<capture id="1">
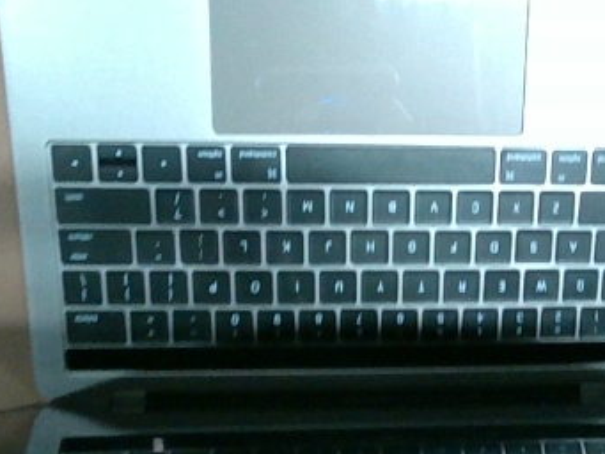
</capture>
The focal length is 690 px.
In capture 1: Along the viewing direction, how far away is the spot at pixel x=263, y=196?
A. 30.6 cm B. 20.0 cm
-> A. 30.6 cm
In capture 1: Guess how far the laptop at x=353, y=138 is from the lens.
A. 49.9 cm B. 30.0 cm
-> B. 30.0 cm
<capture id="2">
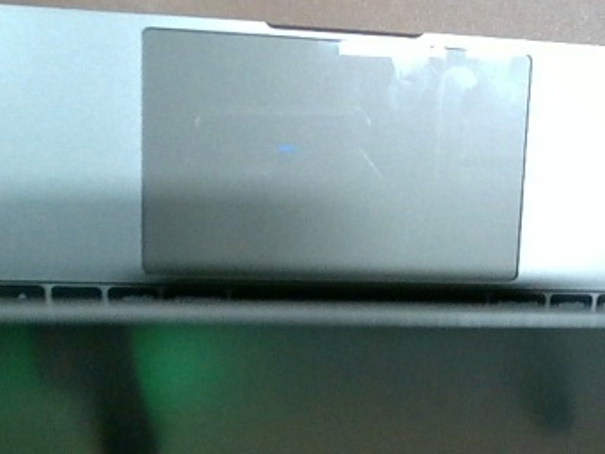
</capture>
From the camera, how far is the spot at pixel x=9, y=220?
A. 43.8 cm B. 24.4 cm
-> B. 24.4 cm
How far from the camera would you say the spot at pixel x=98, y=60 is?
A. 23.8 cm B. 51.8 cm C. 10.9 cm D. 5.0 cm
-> A. 23.8 cm
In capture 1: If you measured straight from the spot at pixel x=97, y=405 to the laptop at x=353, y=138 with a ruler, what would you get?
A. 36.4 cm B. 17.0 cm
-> B. 17.0 cm
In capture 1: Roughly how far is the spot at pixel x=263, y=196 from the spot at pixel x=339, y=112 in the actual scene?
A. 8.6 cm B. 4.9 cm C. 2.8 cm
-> B. 4.9 cm
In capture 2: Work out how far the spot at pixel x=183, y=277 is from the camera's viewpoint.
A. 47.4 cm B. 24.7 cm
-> B. 24.7 cm
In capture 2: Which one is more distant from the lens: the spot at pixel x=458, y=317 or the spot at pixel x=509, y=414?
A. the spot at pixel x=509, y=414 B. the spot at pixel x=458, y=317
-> A. the spot at pixel x=509, y=414
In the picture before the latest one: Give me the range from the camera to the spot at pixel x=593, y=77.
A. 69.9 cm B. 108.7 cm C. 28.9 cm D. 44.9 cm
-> C. 28.9 cm
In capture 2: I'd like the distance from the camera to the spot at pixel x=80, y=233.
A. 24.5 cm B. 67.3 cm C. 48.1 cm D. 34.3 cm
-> A. 24.5 cm
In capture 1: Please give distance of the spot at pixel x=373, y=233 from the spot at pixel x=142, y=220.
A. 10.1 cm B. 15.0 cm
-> A. 10.1 cm
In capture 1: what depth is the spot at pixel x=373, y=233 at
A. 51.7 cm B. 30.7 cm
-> B. 30.7 cm
